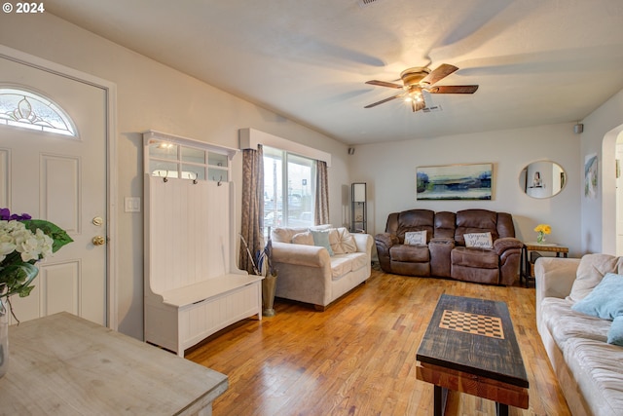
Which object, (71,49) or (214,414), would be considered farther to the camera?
(71,49)

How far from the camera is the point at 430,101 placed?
3.62 m

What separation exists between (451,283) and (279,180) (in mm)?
2987

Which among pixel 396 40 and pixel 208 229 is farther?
pixel 208 229

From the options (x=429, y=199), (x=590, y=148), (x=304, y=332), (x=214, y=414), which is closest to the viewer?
(x=214, y=414)

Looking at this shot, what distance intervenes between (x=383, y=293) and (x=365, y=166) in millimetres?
2960

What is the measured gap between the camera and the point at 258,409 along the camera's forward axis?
67.8 inches

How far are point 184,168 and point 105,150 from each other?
0.66 meters

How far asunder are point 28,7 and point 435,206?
560cm

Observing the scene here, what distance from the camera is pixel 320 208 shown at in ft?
16.3

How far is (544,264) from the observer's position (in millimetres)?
2535

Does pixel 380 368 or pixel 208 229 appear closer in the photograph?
pixel 380 368

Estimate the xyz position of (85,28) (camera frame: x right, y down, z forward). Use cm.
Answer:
(-158, -125, 207)

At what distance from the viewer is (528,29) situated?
2.07 metres

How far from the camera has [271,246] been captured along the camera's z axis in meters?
3.41

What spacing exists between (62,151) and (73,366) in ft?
5.50

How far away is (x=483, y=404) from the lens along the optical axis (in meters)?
1.76

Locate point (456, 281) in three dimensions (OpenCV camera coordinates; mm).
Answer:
(2229, 1126, 4582)

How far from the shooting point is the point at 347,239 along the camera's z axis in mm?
4445

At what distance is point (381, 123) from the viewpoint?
14.9ft

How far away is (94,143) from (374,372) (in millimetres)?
2579

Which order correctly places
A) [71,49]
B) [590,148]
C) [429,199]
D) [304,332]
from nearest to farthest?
1. [71,49]
2. [304,332]
3. [590,148]
4. [429,199]

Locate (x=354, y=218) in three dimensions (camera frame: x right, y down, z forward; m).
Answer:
(0.89, 0.22, 6.14)
